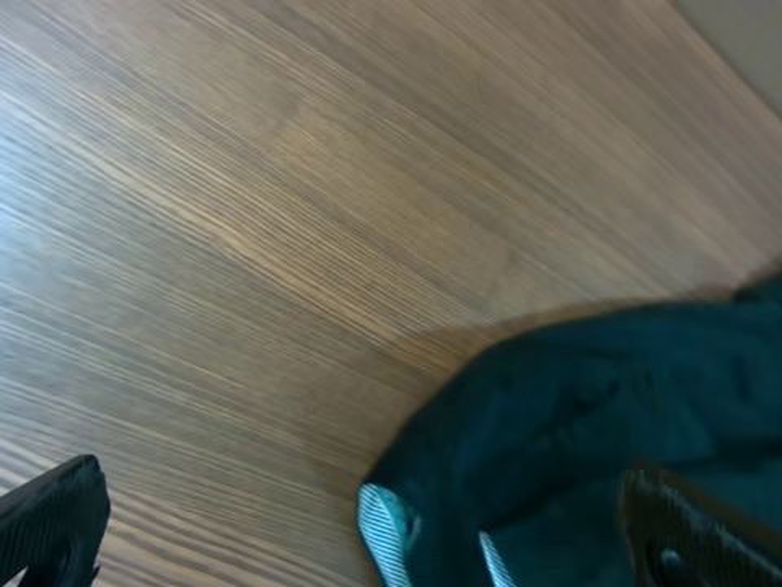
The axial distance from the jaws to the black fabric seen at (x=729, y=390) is 23.2 cm.
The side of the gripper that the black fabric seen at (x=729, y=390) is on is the right.
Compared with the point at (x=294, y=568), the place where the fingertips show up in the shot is higher.
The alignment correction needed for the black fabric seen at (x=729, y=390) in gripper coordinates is 25.6 cm right and 15.1 cm down.
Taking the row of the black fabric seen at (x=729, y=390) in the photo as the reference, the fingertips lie below it.
